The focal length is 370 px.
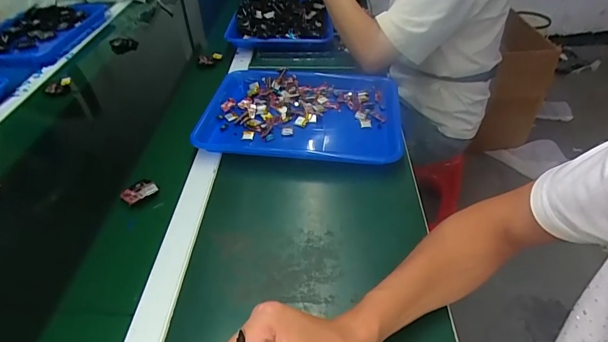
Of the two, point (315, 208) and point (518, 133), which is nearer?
point (315, 208)

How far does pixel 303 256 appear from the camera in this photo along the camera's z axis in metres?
0.452

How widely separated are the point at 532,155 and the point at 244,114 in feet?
4.827

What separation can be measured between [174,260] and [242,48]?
1.821 ft

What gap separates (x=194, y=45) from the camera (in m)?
1.690

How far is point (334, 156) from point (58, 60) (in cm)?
74.0

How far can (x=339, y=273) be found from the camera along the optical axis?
43.3 centimetres

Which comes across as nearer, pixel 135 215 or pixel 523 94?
pixel 135 215

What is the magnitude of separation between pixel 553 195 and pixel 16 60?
1.060 m

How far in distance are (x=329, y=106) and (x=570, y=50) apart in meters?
2.219

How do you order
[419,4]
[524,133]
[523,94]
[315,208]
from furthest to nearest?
[524,133], [523,94], [419,4], [315,208]

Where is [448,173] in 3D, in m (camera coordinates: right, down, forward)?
(0.430, 0.007, 1.099)

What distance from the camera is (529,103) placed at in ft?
4.921

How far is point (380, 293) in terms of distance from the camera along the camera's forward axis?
34.1cm

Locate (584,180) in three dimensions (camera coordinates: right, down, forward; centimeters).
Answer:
(24.1, 0.8, 31.7)

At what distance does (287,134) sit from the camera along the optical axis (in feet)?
2.043

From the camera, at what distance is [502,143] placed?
5.162ft

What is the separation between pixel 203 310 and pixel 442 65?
0.710m

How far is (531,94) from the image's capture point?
4.827 ft

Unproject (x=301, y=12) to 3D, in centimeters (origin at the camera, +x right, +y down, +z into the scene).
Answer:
(-0.7, -39.5, 92.0)

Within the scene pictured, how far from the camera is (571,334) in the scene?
0.332m

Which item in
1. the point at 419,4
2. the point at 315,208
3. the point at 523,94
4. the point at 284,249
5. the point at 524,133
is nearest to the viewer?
the point at 284,249

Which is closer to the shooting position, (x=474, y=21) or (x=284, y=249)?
(x=284, y=249)
